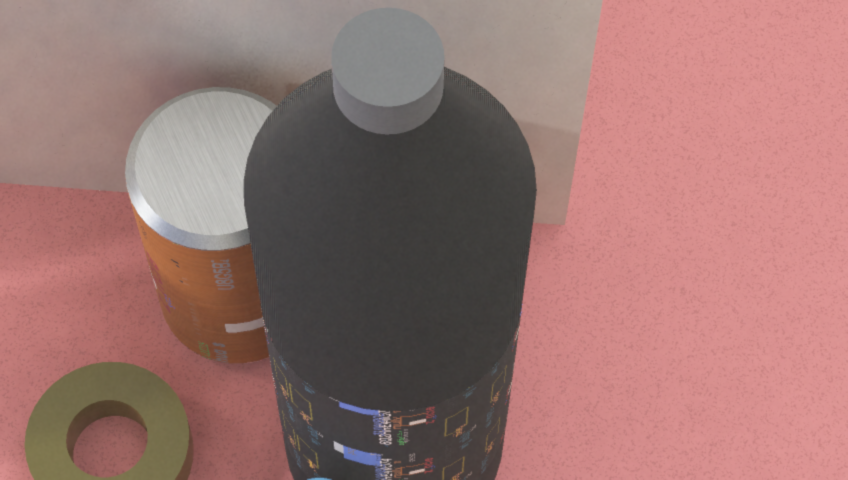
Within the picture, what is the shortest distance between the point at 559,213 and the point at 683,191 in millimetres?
57

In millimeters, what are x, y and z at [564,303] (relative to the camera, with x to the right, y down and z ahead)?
(58, 26, 852)

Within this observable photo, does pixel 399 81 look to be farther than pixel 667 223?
No

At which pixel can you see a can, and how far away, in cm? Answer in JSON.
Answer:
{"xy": [201, 219], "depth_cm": 73.2}

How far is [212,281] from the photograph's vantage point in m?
0.76

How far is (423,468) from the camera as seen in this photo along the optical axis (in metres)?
0.73

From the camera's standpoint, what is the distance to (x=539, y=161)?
81.4cm

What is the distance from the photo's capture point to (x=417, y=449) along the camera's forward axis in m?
0.71

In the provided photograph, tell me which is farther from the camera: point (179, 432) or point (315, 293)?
point (179, 432)

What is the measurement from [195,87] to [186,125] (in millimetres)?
37

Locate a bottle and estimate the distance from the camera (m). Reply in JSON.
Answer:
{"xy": [391, 259], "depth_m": 0.583}

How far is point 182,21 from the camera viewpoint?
2.413ft

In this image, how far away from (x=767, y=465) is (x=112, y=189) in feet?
0.97

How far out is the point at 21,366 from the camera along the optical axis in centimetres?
83.8

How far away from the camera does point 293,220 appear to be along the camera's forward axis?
0.59 m

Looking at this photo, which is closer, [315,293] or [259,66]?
[315,293]

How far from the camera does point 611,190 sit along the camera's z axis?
0.87 m

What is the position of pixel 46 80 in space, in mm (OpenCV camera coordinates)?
(-144, -61, 785)

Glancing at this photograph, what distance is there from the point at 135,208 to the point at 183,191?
0.061 ft
